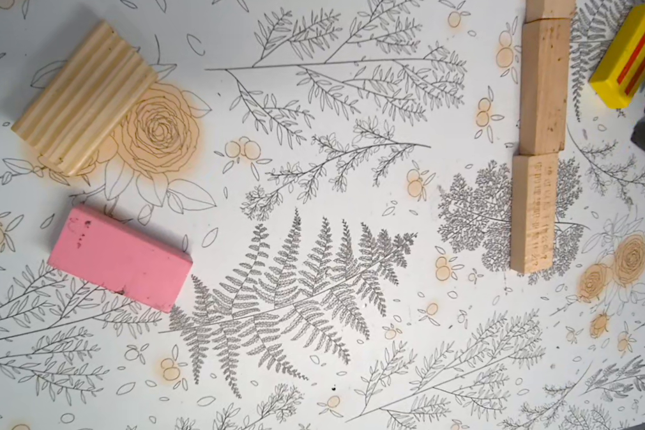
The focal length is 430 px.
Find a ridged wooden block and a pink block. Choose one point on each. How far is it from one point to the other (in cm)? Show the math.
Ridged wooden block: at (104, 78), depth ≈ 18.9 cm
Pink block: at (99, 252), depth ≈ 20.5 cm
Gap across the image ≈ 7.2 cm
Depth gap = 20.5 − 18.9 = 1.6 cm
Straight-line distance = √(gap across the image² + depth gap²) = √(7.2² + 1.6²) = 7.4 cm
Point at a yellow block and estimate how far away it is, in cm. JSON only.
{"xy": [636, 46], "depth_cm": 28.4}
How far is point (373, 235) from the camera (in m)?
0.27
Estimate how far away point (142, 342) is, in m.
0.24
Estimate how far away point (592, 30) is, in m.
0.29
